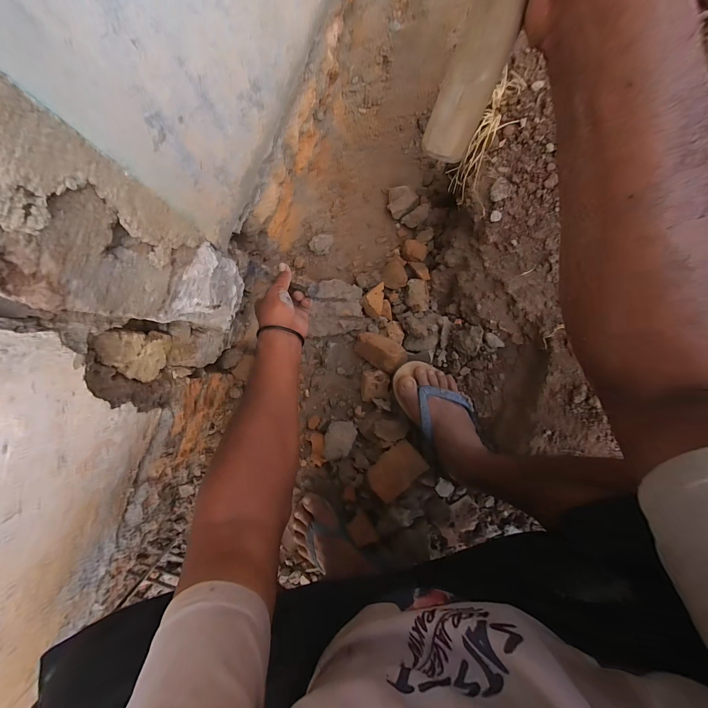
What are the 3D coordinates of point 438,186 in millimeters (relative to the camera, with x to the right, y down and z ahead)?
(184, -365, 697)

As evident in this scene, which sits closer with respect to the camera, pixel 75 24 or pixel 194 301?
pixel 75 24

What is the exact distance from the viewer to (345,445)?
63.1 cm

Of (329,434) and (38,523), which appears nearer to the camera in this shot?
(38,523)

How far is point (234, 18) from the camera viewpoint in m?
0.32

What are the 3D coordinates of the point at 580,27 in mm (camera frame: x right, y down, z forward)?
(107, -154, 151)

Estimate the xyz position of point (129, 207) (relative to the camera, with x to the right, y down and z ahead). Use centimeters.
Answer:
(-15.2, -9.9, 21.7)

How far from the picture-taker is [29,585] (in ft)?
1.13

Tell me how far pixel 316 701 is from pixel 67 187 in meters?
0.34

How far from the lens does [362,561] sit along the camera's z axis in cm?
63.1

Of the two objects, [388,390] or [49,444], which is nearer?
[49,444]

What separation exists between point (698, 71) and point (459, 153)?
114 millimetres

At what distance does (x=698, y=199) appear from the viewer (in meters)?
0.17

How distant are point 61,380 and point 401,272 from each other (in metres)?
0.57

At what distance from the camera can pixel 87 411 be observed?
331 mm

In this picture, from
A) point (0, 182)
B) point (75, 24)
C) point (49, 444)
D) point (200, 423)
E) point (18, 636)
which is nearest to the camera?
point (0, 182)

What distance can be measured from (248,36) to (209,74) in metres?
0.08

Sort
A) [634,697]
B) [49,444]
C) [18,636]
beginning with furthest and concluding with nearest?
[18,636] → [49,444] → [634,697]

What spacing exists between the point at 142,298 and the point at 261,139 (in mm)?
326

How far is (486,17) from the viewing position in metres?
0.17

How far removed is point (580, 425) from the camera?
500 mm

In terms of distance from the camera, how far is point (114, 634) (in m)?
0.34
